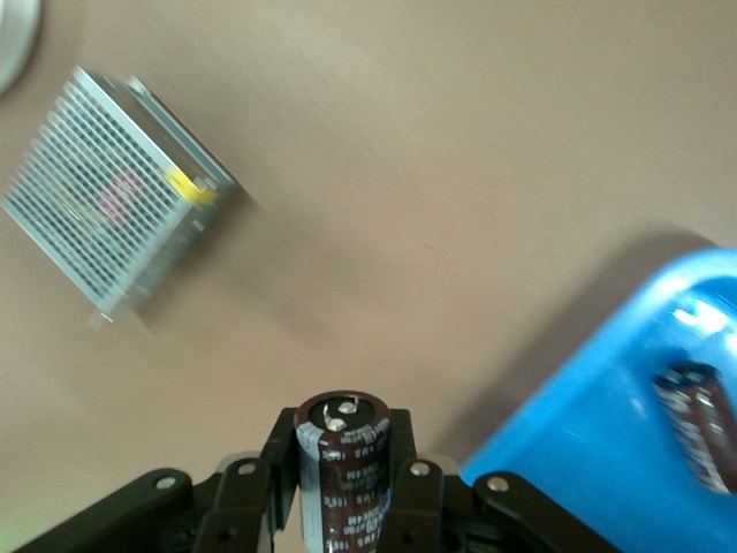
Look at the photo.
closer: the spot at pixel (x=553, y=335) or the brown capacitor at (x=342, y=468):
the brown capacitor at (x=342, y=468)
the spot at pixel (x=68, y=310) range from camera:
33.9 centimetres
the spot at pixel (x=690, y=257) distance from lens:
20.8 centimetres
